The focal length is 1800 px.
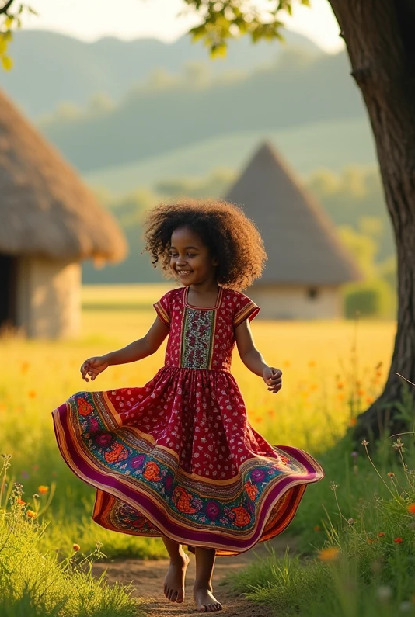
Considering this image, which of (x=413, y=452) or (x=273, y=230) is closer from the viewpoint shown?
(x=413, y=452)

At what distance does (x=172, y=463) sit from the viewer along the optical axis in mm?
6435

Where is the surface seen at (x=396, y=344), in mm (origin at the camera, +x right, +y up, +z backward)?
(979, -189, -9334)

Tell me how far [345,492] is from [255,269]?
4.62 feet

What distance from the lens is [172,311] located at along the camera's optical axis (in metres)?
7.15

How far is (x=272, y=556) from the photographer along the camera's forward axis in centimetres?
728

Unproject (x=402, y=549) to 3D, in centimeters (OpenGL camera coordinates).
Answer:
(62, -77, -577)

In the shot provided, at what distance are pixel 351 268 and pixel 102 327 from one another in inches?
376

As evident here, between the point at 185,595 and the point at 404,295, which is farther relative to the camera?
the point at 404,295

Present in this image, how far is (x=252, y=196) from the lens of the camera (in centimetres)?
4549

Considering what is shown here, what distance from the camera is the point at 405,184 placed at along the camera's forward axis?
8950 millimetres

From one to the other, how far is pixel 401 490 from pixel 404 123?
2.47 meters

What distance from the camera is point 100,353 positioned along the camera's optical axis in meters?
22.6

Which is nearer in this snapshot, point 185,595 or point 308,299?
point 185,595

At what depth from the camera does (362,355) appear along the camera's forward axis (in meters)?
22.2

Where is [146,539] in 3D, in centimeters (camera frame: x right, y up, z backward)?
(-30, -114, -886)

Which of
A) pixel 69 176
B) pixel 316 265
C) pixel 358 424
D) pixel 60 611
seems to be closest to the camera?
pixel 60 611

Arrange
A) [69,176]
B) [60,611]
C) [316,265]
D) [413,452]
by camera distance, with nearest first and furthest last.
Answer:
[60,611]
[413,452]
[69,176]
[316,265]

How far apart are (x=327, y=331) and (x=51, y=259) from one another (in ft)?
28.7

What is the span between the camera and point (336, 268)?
4465 centimetres

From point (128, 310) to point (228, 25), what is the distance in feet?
143

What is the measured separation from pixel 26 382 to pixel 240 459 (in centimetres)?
873

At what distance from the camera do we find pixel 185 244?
6888 millimetres
